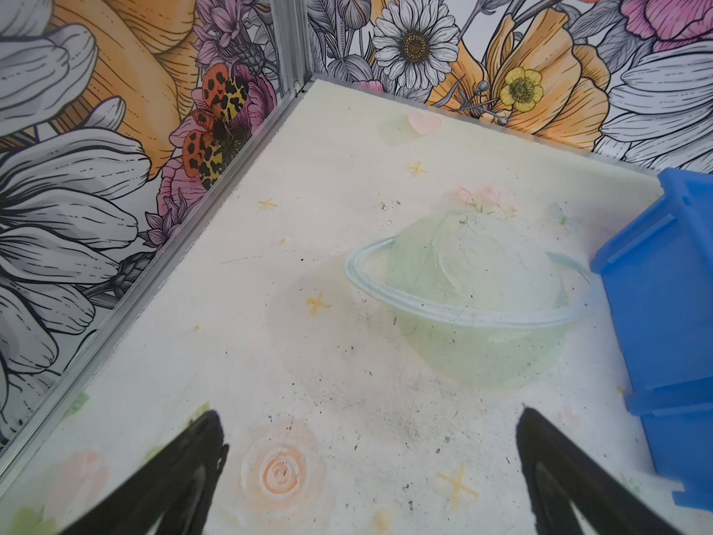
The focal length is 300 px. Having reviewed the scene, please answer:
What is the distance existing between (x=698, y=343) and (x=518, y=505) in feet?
0.576

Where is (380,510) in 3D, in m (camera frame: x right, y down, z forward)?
(0.019, 0.171, 0.231)

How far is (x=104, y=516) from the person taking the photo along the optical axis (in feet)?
0.205

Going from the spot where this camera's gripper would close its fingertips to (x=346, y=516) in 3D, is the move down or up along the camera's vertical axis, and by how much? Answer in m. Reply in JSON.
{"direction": "down", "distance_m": 0.125}

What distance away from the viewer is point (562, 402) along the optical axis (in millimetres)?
265

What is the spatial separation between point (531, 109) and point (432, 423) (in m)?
0.446

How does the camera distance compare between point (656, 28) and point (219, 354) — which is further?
point (656, 28)

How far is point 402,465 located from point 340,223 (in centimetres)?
23.3

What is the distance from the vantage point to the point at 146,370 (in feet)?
0.906

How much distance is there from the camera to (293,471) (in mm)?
242

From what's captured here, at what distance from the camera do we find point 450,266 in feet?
1.080

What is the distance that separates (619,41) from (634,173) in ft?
0.544

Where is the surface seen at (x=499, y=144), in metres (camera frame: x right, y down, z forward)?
(0.212, -0.170, 0.427)

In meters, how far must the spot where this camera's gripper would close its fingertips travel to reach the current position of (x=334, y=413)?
0.181

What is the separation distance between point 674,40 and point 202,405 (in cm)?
61.4

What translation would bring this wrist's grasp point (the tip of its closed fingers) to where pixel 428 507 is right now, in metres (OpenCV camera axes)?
(0.051, 0.122, 0.136)

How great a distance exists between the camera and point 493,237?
34.8 centimetres

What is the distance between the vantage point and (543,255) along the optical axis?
0.338 meters

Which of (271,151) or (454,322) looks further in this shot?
(271,151)

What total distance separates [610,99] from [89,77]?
590mm

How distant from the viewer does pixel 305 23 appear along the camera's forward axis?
1.530 feet

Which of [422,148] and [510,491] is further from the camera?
[422,148]

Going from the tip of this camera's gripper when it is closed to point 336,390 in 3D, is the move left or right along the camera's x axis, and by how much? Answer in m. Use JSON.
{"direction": "left", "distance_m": 0.022}

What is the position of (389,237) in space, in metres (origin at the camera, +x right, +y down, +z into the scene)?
(0.039, -0.033, 0.346)

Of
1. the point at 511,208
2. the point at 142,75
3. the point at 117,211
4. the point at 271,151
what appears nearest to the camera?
the point at 142,75

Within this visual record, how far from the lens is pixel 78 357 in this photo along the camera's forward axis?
0.324 m

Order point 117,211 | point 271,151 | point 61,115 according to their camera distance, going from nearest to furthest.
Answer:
point 61,115 → point 117,211 → point 271,151
